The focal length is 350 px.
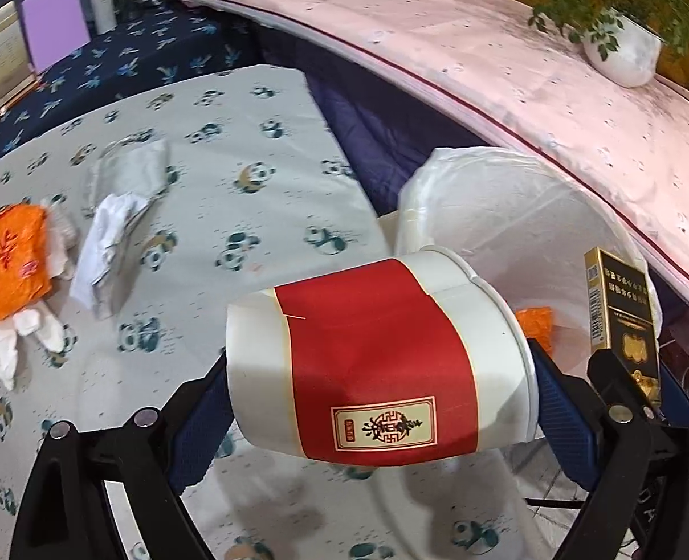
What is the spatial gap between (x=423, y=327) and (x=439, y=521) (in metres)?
0.148

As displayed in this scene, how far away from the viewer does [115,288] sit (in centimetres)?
22.8

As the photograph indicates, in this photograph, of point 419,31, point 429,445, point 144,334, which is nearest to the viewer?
point 429,445

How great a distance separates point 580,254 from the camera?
320 mm

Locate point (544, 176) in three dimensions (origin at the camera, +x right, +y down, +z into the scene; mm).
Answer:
(203, -102, 303)

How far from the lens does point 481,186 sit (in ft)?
1.073

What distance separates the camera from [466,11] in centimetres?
49.9

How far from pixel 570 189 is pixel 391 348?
0.311m

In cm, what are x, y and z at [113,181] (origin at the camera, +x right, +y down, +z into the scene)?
(-22.4, -8.6, 27.2)

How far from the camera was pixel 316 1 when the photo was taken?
16.46 inches

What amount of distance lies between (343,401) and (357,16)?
0.495 meters

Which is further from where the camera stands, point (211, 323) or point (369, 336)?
point (211, 323)

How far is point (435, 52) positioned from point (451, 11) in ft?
0.907

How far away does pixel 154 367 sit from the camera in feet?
0.666

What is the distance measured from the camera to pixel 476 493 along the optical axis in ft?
0.564

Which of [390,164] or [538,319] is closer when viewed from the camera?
[538,319]

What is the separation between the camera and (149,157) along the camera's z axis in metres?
0.282

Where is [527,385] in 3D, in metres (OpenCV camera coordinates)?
(0.052, 0.032, 0.089)

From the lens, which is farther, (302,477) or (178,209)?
(178,209)

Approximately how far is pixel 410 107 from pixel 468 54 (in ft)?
0.545

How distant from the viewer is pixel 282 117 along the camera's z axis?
0.332 meters

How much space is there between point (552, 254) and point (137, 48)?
816mm

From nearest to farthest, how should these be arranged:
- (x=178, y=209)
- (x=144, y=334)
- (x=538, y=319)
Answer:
(x=144, y=334), (x=178, y=209), (x=538, y=319)
